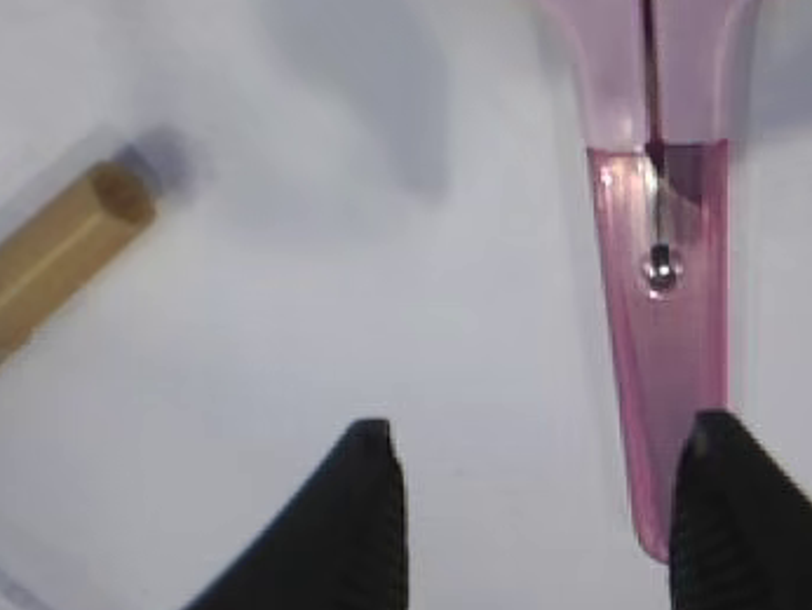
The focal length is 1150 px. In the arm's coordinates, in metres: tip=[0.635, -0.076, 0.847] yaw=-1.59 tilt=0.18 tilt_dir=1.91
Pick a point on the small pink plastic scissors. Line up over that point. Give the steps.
Small pink plastic scissors: at (651, 111)
Spot straight below the gripper: (579, 231)
Gap right in the image ≈ 0.010 m
Gap up in the image ≈ 0.020 m
Image right, in the arm's axes = (cos(yaw), sin(yaw)) = (cos(-1.59), sin(-1.59)) = (-0.019, -1.000)
Image up, in the arm's axes = (-sin(yaw), cos(yaw)) = (1.000, -0.019)
Move = gap right × image right + gap up × image up = 0.010 × (-0.019, -1.000) + 0.020 × (1.000, -0.019) = (0.020, -0.010) m
Target = tip + move = (0.635, -0.076) + (0.020, -0.010) = (0.655, -0.086) m
Distance to move = √(0.020² + (-0.010)²) = 0.022 m
Lined up to begin with (within 0.02 m)? 0.022 ≥ 0.02, so no
